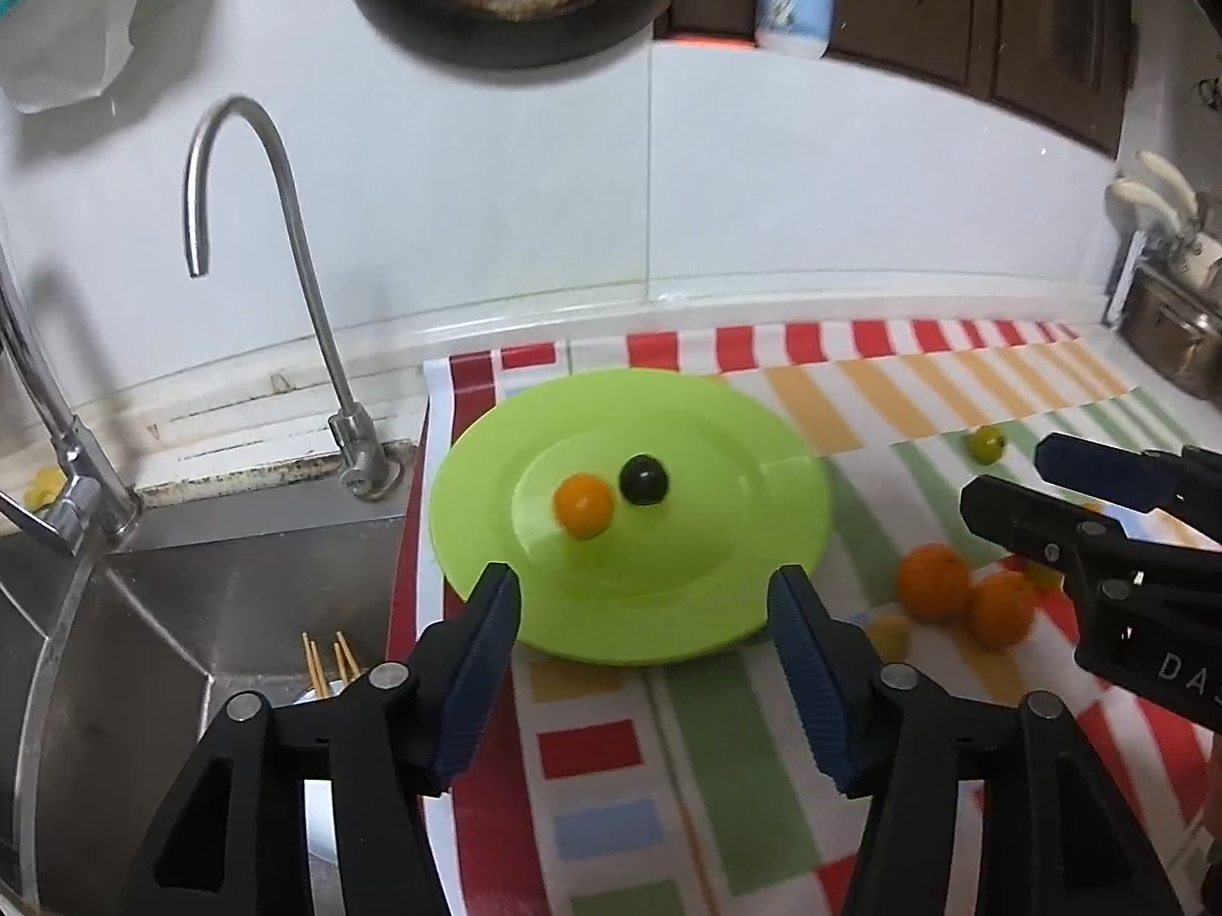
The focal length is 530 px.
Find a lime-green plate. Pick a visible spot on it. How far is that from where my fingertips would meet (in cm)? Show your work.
Where the fingertips would meet: pixel (642, 577), depth ≈ 13.1 cm
Lime-green plate: pixel (671, 583), depth ≈ 25.2 cm
Ahead = object depth - fingertip depth = 25.2 - 13.1 = 12.1 cm
Right of the fingertips ≈ 1.4 cm
Down from the fingertips ≈ 3.6 cm
Total distance = √(ahead² + right² + down²) = √(12.1² + 1.4² + 3.6²) = 12.7 cm
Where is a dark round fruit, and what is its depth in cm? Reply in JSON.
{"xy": [642, 479], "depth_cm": 27.9}
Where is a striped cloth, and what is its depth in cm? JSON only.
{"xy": [651, 819], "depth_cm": 16.6}
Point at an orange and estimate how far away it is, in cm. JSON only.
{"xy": [932, 576], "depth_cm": 22.1}
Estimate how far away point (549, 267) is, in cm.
37.1
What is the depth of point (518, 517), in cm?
28.1
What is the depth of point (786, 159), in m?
0.355
